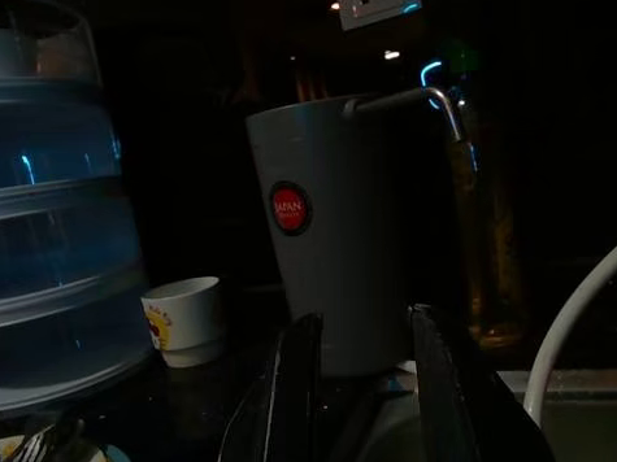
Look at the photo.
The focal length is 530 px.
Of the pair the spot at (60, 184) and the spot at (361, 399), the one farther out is the spot at (60, 184).
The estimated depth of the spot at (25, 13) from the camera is 19.9 in.
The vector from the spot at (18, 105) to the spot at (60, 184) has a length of 3.1 in.
